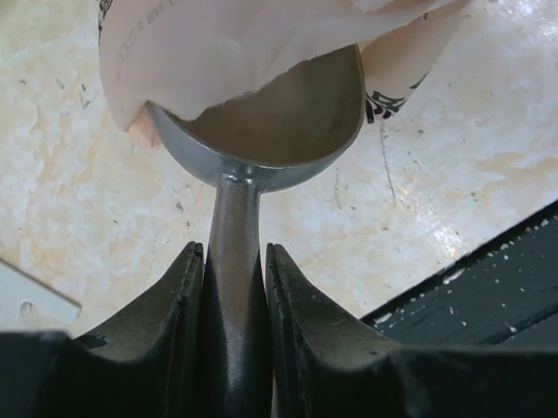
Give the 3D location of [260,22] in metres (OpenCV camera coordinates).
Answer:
(-0.005, -0.046, 0.111)

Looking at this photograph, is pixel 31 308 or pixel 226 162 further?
pixel 31 308

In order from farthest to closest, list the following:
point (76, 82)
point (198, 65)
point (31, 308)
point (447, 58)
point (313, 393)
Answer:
point (31, 308) → point (76, 82) → point (447, 58) → point (198, 65) → point (313, 393)

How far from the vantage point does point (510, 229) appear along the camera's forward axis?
0.338 m

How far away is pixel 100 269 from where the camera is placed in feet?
1.374

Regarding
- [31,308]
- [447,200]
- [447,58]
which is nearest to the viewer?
[447,58]

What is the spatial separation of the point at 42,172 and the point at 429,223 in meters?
0.332

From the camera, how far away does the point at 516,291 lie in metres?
0.348

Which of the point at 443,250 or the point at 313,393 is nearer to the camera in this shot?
the point at 313,393

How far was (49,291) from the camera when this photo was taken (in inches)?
17.19

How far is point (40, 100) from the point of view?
0.375 metres

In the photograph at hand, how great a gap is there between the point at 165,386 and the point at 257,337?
0.139 feet

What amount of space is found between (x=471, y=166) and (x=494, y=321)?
0.121m

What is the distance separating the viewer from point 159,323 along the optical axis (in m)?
0.082

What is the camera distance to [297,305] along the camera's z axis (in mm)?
95

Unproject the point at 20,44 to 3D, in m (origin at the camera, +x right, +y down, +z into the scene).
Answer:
(-0.219, -0.139, 0.362)

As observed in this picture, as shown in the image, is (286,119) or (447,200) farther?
(447,200)

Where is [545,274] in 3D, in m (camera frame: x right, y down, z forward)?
(0.187, 0.046, 0.340)

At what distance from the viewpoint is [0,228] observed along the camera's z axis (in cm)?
42.8

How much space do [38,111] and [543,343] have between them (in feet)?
1.454

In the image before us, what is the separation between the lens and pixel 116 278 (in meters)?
0.419

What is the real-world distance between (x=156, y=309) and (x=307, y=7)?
78 millimetres

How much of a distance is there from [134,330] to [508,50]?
1.006ft
